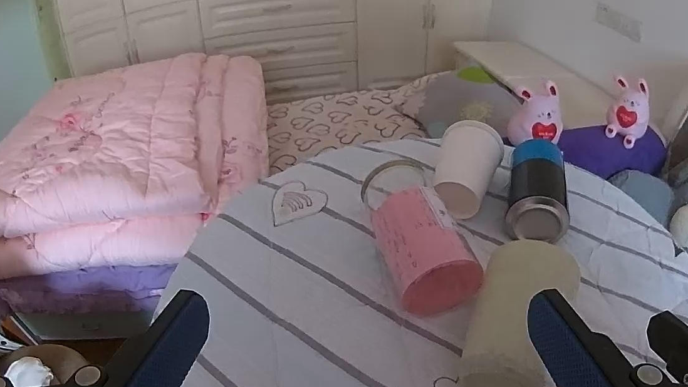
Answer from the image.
Question: What's the grasp width for the pink cup at 435,271?
[a] 5.8 cm
[b] 3.2 cm
Answer: a

Question: In terms of depth, which comes first from the camera: the grey plush pillow at 455,96 or the pink cup at 435,271?
[a] the grey plush pillow
[b] the pink cup
Answer: b

Question: Work out whether the pink quilt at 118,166 or the white paper cup at 469,161 is the more distant one.
[a] the pink quilt
[b] the white paper cup
Answer: a

Question: The pink cup at 435,271, length end to end?
[a] 16.7 cm
[b] 10.3 cm
[c] 27.0 cm
Answer: b

